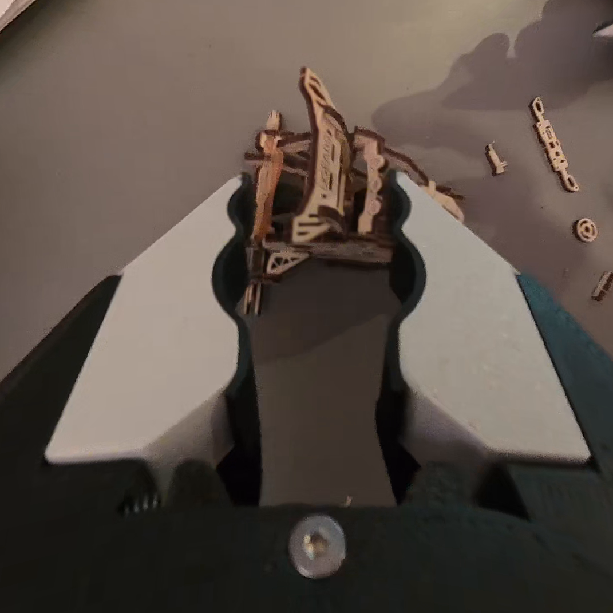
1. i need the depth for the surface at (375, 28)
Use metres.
0.221 m.
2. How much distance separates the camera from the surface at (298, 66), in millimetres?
Roughly 209 mm from the viewpoint.
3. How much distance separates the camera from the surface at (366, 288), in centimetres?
Roughly 21.4 cm from the viewpoint.
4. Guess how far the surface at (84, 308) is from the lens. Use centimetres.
Looks like 8.7 cm.
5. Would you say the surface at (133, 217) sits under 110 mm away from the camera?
no
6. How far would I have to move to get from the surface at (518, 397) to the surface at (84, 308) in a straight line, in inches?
The distance is about 3.0 in.
